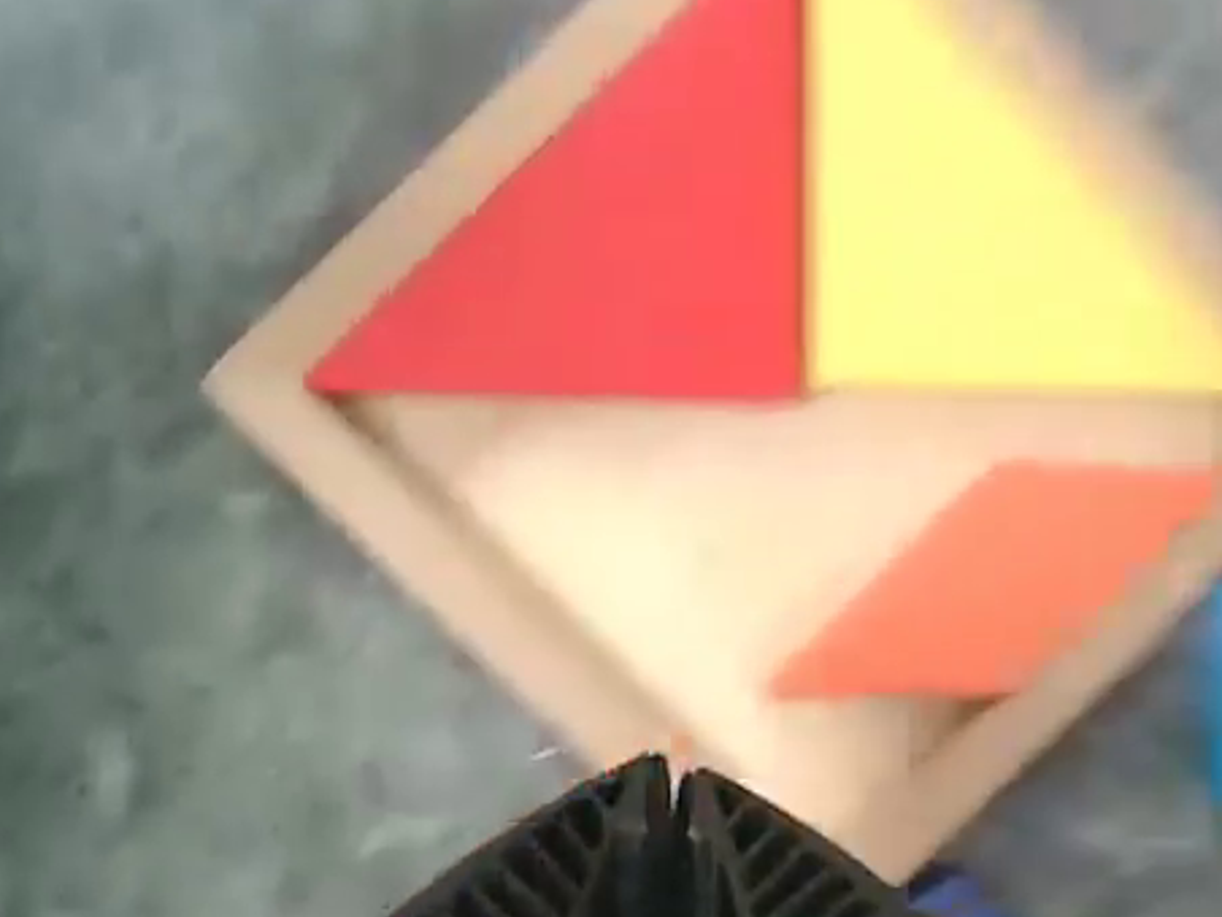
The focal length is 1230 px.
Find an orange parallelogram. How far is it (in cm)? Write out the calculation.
Pixel: (1007, 580)
Edge pixels: (934, 516), (1057, 649)
Size in pixels = √((1057 - 934)² + (649 - 516)²) = 181 px
Actual size ≈ 2.7 cm
Distance from the camera = focal length · actual size / size in pixels = 1230 · 2.7 / 181 = 18.3 cm
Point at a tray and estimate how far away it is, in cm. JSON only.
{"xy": [455, 550], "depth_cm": 17.8}
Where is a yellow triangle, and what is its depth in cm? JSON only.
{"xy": [977, 228], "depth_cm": 17.8}
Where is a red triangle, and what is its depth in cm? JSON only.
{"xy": [612, 242], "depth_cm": 17.4}
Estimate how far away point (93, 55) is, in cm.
17.5
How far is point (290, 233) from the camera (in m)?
0.18
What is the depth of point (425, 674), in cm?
18.7
